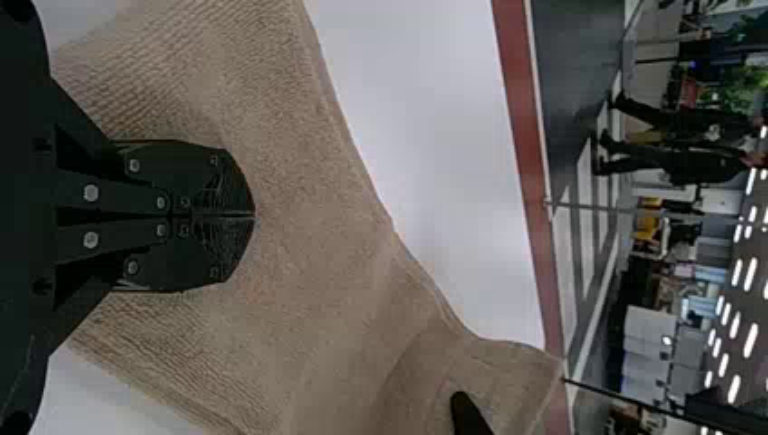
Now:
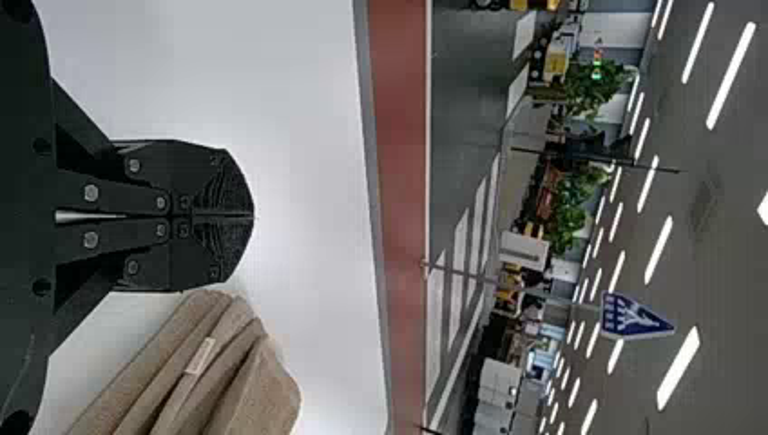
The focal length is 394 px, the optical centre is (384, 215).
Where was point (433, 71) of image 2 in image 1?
out of view
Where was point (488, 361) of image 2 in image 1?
[631, 309]
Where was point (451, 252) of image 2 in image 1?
[576, 188]
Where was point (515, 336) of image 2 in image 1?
[662, 280]
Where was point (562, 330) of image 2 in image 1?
[723, 272]
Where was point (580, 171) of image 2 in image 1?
[732, 77]
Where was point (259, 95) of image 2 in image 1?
out of view
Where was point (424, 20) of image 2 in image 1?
out of view
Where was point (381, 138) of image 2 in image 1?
hidden
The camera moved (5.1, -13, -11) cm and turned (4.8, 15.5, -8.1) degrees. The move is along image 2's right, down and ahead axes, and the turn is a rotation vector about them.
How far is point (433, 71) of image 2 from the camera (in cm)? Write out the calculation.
Same point in image 1: out of view, so can't triangulate
Depth ≈ 303.0 cm
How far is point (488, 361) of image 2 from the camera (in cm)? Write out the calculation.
Same point in image 1: (631, 309)
Lens distortion: small
Corrected for the turn = (631, 309) rotated by (-4.8, -15.5, 8.1) degrees = (490, 356)
Disparity in y = 356 − 361 = -5 px, too small to triangulate
Depth ≈ 811.5 cm
